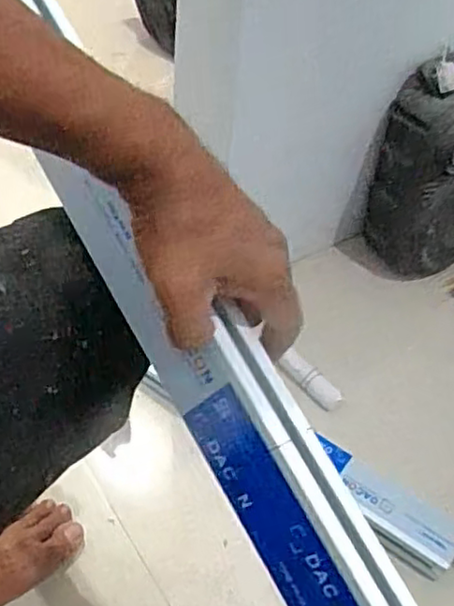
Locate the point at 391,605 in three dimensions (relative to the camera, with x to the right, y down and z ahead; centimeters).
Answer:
(9.1, 16.6, 35.6)

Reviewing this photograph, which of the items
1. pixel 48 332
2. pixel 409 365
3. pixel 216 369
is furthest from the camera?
pixel 409 365

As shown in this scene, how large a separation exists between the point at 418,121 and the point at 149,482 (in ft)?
1.929

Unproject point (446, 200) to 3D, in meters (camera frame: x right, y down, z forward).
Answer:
(0.312, -0.144, 0.955)

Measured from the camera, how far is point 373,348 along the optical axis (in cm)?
98.3

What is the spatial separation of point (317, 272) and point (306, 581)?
719mm

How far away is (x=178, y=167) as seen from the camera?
34.3cm

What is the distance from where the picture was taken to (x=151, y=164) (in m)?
0.341

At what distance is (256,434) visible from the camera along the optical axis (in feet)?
1.246

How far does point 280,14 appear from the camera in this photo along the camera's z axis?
840 mm

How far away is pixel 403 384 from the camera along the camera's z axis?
3.079 feet

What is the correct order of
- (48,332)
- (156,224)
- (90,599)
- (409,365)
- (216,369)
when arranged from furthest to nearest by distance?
(409,365)
(90,599)
(48,332)
(216,369)
(156,224)

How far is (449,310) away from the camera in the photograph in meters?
1.009

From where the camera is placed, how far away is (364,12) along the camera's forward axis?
33.29 inches

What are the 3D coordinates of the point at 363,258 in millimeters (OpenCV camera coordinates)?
(215, -70, 1048)

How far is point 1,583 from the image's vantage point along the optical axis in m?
0.649

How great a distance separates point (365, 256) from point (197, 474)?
45.0 centimetres

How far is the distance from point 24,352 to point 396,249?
72.3 cm

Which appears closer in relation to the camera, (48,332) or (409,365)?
(48,332)

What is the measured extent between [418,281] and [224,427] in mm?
725

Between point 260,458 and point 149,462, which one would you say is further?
point 149,462

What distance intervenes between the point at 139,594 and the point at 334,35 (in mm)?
715

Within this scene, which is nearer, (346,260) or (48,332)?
(48,332)
